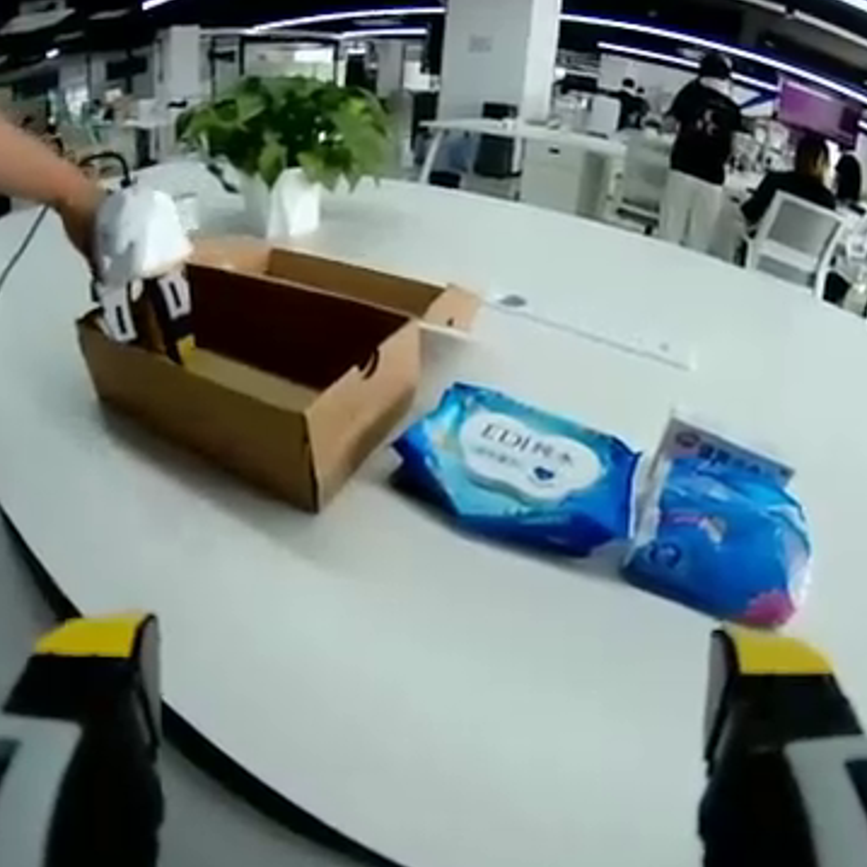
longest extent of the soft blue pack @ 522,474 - 16.8 cm
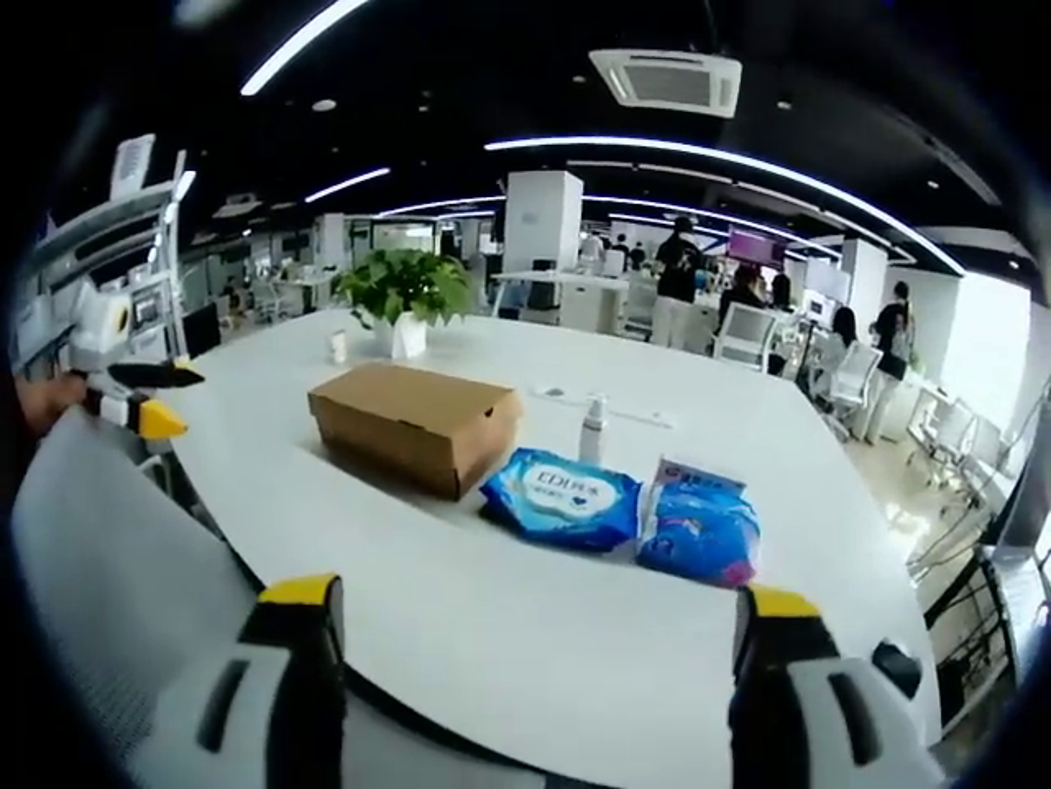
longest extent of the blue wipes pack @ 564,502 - 16.9 cm
